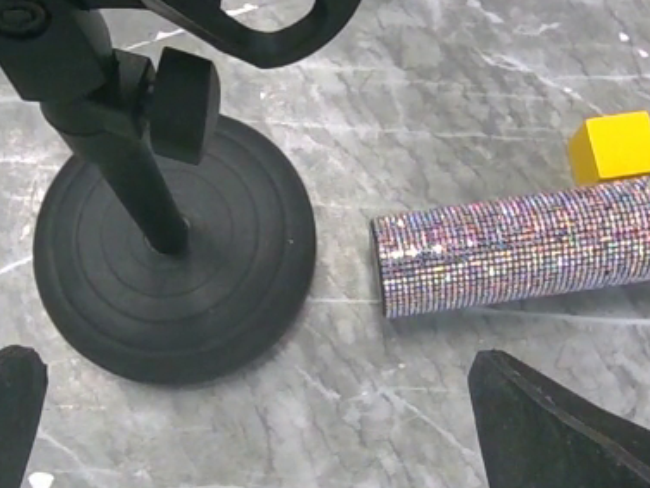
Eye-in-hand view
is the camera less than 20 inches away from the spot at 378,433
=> Yes
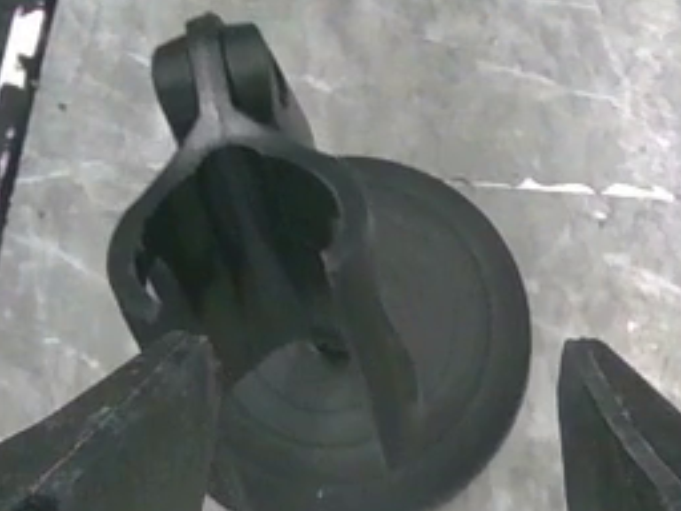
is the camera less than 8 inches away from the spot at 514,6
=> No
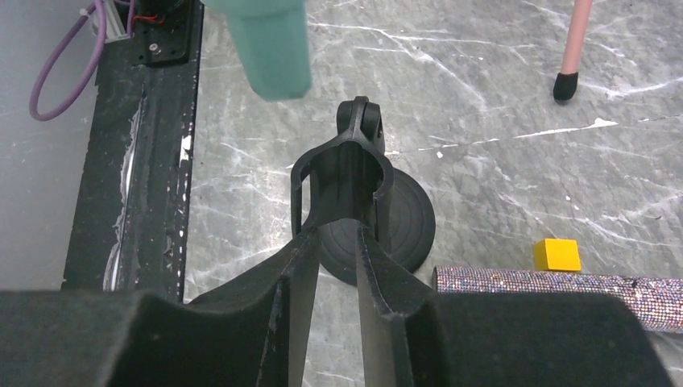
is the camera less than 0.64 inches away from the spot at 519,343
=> No
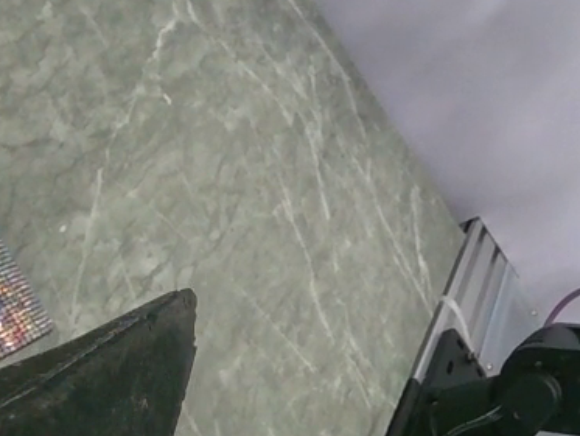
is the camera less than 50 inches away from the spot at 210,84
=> Yes
